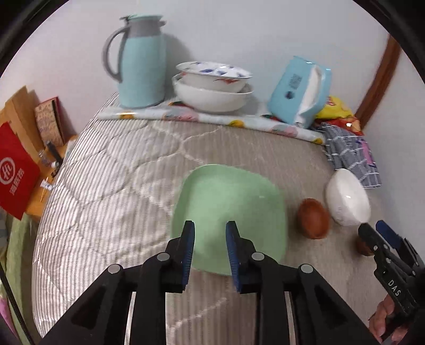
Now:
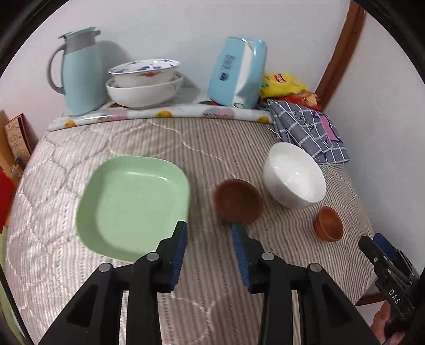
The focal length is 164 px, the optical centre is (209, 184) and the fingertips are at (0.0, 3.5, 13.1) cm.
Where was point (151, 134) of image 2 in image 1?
[228, 143]
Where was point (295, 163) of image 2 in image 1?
[350, 187]
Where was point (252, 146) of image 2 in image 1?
[312, 166]
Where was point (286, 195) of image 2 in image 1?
[347, 216]
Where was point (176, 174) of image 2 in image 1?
[271, 190]
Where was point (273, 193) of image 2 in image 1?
[335, 213]
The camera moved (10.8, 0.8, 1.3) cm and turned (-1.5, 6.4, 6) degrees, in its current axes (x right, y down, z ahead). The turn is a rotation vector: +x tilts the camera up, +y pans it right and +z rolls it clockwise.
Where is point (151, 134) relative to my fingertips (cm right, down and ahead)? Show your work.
Same point in image 1: (228, 143)
Lens distortion: too large to triangulate
Depth ≈ 30.5 cm
Right of the camera ≈ -11.7 cm
Down from the camera ≈ -10.0 cm
From the fingertips = (right, down, depth) − fingertips = (-11.7, -10.0, 30.5) − (0.0, 3.5, 13.1) = (-11.7, -13.5, 17.4) cm
Between the fingers? no
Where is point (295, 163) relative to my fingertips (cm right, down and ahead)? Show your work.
Same point in image 1: (350, 187)
Lens distortion: too large to triangulate
Depth ≈ 28.1 cm
Right of the camera ≈ 16.4 cm
Down from the camera ≈ -4.1 cm
From the fingertips = (right, down, depth) − fingertips = (16.4, -4.1, 28.1) − (0.0, 3.5, 13.1) = (16.4, -7.6, 15.0) cm
Between the fingers? no
